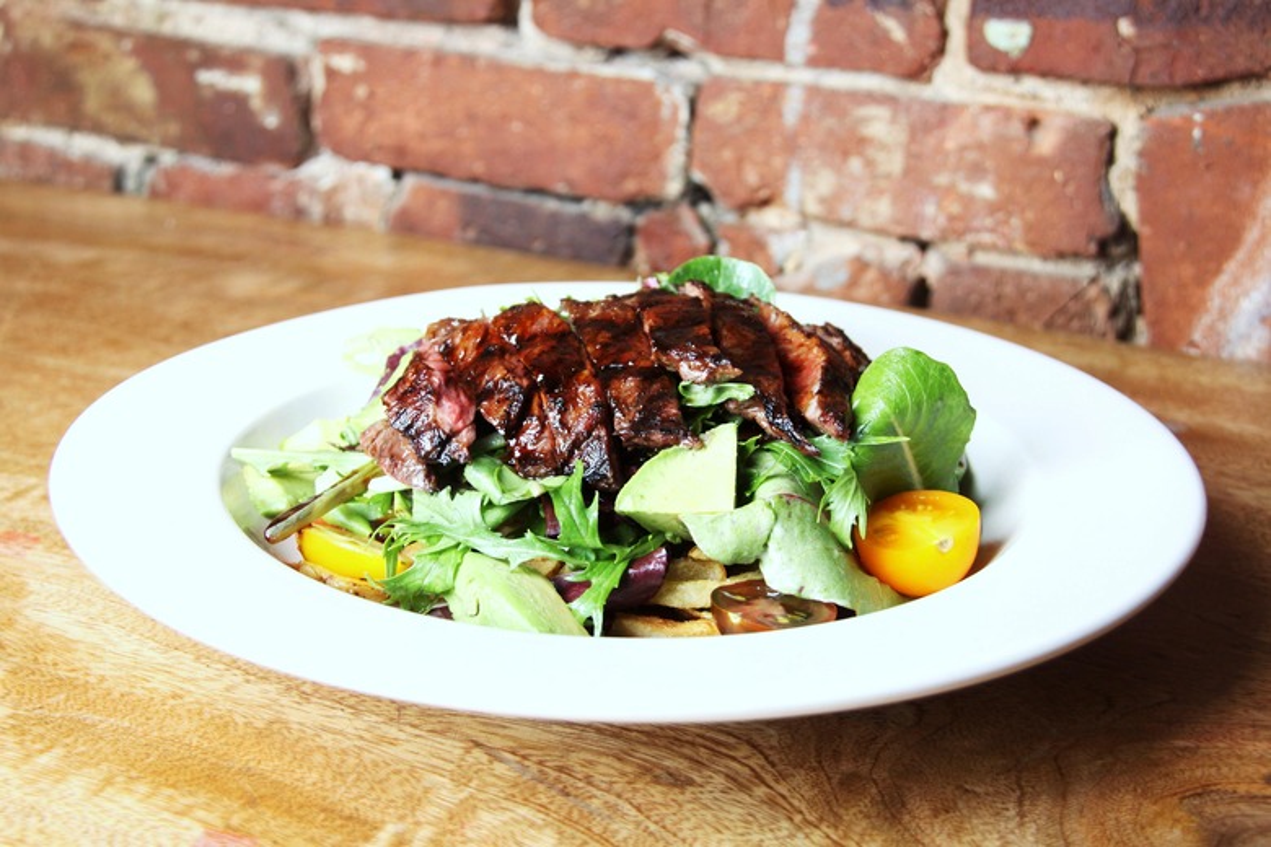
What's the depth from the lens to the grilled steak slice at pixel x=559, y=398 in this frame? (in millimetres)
It's about 504 millimetres away.
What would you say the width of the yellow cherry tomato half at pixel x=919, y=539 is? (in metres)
I'd put it at 0.026 metres.
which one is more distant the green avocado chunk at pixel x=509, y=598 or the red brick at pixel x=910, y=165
The red brick is the farther one.
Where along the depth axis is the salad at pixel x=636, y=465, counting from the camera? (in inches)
The camera is 20.3 inches from the salad at pixel x=636, y=465.
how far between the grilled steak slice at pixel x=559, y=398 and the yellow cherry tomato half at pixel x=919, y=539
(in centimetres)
approx 9.7 centimetres
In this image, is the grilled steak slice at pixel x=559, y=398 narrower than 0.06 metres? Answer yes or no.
yes
